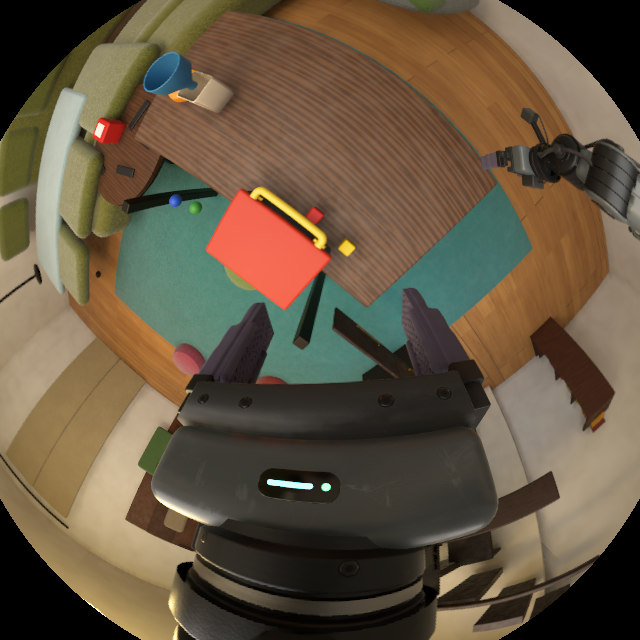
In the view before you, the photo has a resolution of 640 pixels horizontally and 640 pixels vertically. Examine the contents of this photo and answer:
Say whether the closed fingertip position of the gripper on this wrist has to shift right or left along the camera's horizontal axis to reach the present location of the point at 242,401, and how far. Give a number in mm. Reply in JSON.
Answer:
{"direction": "left", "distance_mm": 35}

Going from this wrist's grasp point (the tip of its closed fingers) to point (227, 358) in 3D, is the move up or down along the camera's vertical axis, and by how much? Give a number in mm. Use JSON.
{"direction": "down", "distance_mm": 25}

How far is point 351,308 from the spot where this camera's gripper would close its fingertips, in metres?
1.384

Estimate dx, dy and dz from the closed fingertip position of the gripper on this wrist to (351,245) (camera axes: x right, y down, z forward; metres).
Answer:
(0.066, -0.174, 0.355)

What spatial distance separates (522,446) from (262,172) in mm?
2660

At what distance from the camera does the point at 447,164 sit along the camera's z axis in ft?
1.265

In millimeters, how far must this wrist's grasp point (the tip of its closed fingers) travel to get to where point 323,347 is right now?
1595

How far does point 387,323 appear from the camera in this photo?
1551 millimetres

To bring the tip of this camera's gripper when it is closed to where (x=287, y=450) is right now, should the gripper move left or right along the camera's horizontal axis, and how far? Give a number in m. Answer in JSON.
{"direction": "left", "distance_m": 0.018}

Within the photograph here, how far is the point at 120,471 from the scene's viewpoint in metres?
1.510

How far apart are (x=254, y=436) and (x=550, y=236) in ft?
7.135

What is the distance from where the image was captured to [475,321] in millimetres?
1470

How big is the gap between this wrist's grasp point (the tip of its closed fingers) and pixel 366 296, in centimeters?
47.8

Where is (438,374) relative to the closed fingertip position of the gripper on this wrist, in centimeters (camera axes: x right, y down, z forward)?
(2.8, 2.3, -9.2)

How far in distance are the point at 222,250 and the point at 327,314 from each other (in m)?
1.130

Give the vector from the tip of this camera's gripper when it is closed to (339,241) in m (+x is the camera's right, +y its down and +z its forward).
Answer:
(0.040, -0.195, 0.384)

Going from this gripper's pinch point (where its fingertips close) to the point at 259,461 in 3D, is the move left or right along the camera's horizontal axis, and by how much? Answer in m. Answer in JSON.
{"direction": "left", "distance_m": 0.025}

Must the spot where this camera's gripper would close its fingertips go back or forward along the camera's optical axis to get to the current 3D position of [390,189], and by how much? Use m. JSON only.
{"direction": "forward", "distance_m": 0.296}

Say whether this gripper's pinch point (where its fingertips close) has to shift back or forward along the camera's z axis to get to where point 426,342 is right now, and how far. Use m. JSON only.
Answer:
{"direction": "back", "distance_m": 0.062}

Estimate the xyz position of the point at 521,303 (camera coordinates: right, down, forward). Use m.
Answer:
(1.705, -0.140, 1.315)
